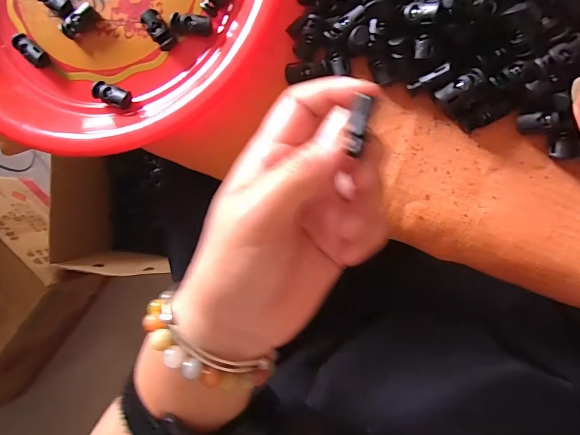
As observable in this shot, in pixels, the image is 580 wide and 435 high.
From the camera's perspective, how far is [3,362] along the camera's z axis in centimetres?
67.4

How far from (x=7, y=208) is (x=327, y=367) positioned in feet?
2.160

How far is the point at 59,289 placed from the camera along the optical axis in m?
0.661

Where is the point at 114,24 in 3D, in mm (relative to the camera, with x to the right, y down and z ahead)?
(-123, -136, 272)

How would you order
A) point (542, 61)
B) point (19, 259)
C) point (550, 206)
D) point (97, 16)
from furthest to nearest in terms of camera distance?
point (19, 259), point (97, 16), point (550, 206), point (542, 61)

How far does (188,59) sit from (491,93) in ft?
0.633

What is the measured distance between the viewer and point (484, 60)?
8.92 inches

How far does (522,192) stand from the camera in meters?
0.246

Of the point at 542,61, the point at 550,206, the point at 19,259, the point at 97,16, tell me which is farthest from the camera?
the point at 19,259

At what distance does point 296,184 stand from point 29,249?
25.43 inches

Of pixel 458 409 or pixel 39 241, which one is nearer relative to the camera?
pixel 458 409

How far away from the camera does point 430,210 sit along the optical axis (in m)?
0.254

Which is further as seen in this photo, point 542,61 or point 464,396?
point 464,396

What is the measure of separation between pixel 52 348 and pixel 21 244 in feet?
0.756

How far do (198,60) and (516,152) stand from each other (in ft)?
0.689

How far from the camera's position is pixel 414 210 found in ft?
0.838

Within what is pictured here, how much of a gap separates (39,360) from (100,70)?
69.4 cm

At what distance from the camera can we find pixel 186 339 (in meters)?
0.196

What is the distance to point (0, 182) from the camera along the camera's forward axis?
744 mm

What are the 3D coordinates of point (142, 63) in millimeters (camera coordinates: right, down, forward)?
(-103, -108, 274)

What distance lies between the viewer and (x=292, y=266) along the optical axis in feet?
0.627

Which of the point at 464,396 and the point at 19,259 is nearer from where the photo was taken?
the point at 464,396

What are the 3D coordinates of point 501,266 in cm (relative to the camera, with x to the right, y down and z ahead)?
(13.0, 2.9, 25.7)
